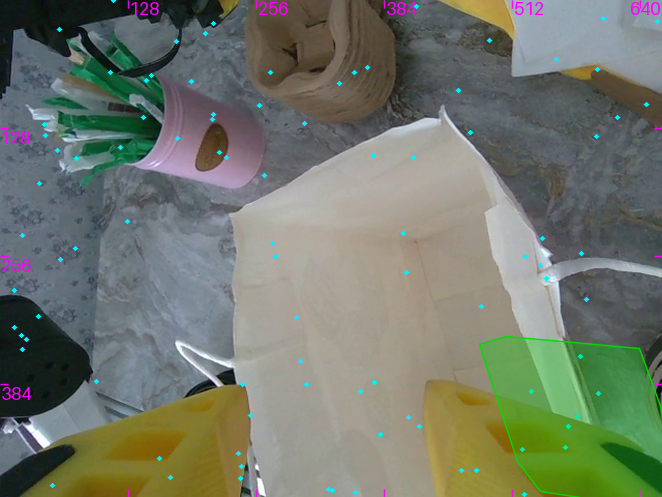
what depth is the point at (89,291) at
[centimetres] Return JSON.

{"answer_cm": 76.2}

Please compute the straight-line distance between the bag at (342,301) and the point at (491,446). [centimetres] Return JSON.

{"answer_cm": 21.6}

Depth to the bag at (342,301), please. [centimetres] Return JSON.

{"answer_cm": 27.8}

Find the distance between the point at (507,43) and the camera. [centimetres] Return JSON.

{"answer_cm": 39.0}

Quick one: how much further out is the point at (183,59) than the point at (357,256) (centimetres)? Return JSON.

{"answer_cm": 31.4}

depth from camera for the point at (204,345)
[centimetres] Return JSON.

{"answer_cm": 58.2}

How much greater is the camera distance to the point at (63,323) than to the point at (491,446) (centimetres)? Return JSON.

{"answer_cm": 66.2}

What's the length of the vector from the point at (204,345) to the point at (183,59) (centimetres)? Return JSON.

{"answer_cm": 44.0}

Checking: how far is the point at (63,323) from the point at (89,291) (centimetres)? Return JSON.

{"answer_cm": 7.1}

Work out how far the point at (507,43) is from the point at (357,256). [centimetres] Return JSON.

{"answer_cm": 26.6}

